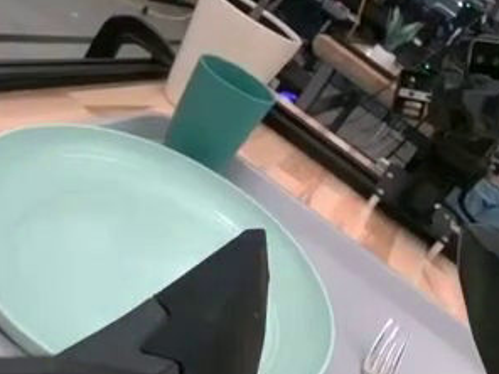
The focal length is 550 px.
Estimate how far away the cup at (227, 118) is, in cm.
48.6
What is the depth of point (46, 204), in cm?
35.7
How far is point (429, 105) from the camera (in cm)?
61.6
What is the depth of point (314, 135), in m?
0.839
